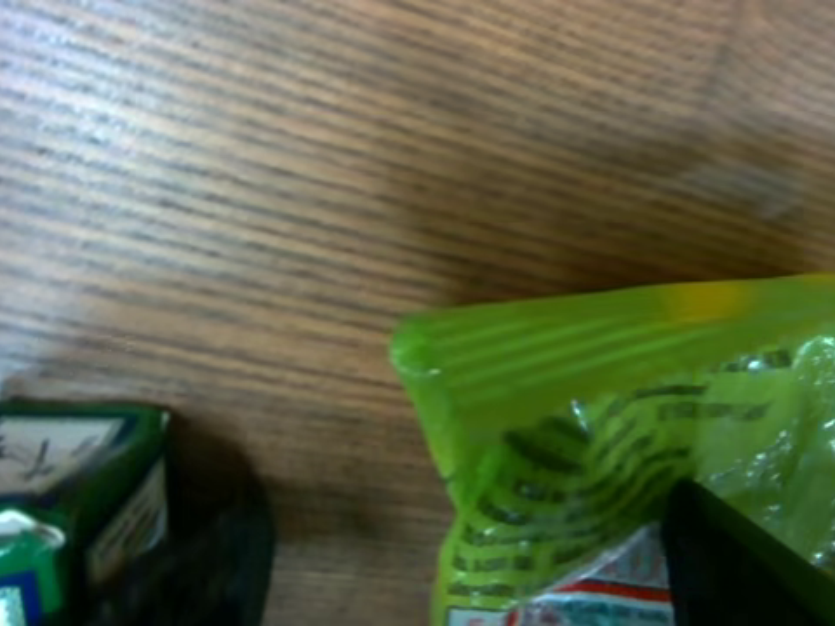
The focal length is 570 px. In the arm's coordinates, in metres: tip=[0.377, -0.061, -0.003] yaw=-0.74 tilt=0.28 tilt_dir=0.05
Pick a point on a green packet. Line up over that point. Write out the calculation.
Green packet: at (39, 489)
Where the gripper would land: (465, 514)
Offset right in the picture ≈ -0.052 m
Offset up in the picture ≈ 0.021 m
Picture right, in the arm's axes = (cos(yaw), sin(yaw)) = (cos(-0.74), sin(-0.74)) = (0.738, -0.674)
Picture up, in the arm's axes = (-sin(yaw), cos(yaw)) = (0.674, 0.738)
Move = offset right × picture right + offset up × picture up = -0.052 × (0.738, -0.674) + 0.021 × (0.674, 0.738) = (-0.024, 0.051) m
Target = tip + move = (0.377, -0.061) + (-0.024, 0.051) = (0.353, -0.010) m
Length of the move = √((-0.024)² + 0.051²) = 0.056 m
Lined up before the move (within 0.02 m)? 0.056 ≥ 0.02, so no
